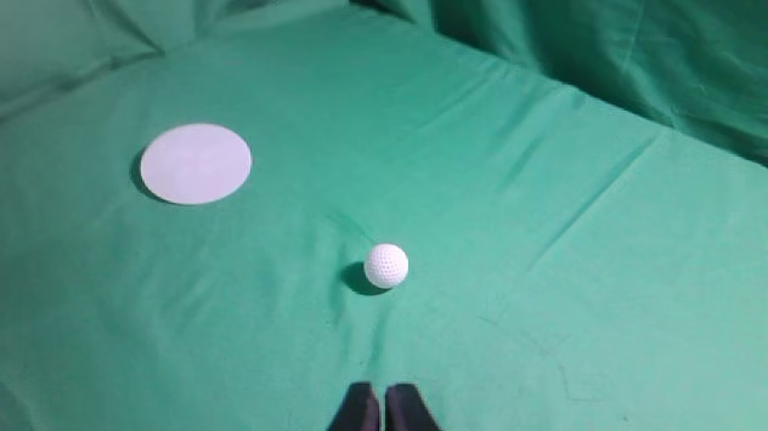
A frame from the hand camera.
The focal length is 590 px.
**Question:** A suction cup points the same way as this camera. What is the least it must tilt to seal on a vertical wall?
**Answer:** about 43 degrees

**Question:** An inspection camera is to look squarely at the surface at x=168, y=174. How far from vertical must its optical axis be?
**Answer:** about 5 degrees

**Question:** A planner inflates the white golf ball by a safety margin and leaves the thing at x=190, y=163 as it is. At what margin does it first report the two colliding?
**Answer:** about 8 in

